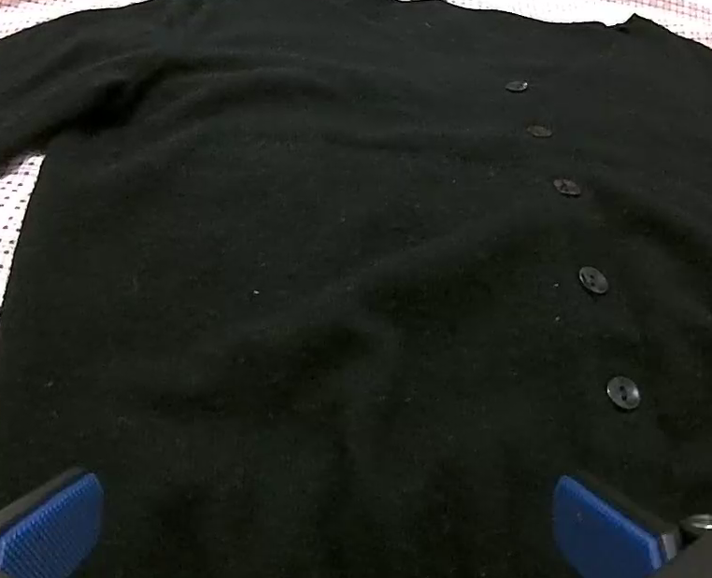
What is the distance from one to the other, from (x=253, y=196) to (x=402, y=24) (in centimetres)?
22.8

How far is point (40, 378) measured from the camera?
0.20 m

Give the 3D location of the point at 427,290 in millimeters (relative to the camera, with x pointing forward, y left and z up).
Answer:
(237, -24, -1)

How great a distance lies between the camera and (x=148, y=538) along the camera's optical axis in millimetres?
169

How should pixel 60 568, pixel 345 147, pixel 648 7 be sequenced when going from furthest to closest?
pixel 648 7 → pixel 345 147 → pixel 60 568

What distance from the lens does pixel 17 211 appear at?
257mm

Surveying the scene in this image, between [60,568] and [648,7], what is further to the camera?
[648,7]

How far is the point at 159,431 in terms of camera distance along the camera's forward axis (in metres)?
0.19

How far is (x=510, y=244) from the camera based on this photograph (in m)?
0.26

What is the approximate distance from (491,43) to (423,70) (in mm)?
80

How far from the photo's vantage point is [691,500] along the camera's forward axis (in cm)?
18.6

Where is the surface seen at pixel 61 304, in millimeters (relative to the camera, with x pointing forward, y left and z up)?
(222, 99, -5)

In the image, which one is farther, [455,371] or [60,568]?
[455,371]

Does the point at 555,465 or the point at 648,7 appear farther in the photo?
the point at 648,7

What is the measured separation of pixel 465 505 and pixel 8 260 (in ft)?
0.59

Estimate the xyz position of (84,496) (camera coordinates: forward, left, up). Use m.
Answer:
(0.125, 0.053, -0.040)

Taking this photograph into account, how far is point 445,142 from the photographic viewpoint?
1.020ft

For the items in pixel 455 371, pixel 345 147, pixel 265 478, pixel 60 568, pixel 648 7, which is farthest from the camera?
pixel 648 7

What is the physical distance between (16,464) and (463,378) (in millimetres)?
135

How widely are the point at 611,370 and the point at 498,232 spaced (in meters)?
0.07

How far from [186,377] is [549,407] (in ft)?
0.36

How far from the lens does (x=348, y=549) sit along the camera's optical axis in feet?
0.56

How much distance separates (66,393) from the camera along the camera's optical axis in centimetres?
19.9
